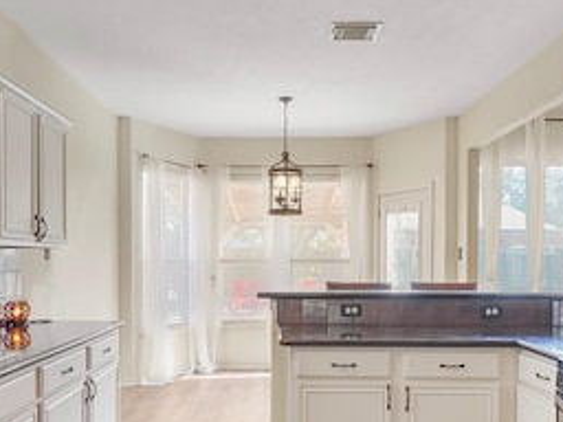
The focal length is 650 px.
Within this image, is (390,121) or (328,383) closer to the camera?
(328,383)

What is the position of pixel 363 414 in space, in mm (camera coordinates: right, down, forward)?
(403, 1001, 3067)

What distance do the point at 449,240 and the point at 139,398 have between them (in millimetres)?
3230

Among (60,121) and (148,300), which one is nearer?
(60,121)

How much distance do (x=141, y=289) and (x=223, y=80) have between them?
230 centimetres

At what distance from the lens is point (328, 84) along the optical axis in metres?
5.30

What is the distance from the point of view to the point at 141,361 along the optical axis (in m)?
6.22

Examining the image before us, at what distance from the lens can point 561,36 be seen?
13.5 ft

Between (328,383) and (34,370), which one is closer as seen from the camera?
(34,370)

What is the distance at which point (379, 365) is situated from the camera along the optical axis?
3.07 meters

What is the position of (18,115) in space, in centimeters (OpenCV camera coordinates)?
(-126, -44, 316)

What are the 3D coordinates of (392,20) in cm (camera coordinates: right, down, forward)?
(65, -109, 391)

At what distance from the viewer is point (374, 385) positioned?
307 cm

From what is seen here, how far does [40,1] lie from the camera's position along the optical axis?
3571 mm

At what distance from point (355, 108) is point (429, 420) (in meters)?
3.60

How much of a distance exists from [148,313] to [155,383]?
2.30ft

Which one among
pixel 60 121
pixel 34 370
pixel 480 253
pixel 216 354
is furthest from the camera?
pixel 216 354

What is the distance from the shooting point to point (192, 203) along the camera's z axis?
719 cm

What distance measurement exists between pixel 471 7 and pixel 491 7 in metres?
0.11

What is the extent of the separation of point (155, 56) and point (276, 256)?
327 centimetres

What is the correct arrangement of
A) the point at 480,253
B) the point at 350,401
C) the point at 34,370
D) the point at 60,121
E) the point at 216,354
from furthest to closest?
the point at 216,354 > the point at 480,253 > the point at 60,121 > the point at 350,401 > the point at 34,370

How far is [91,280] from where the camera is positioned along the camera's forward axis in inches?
210

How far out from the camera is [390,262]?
280 inches
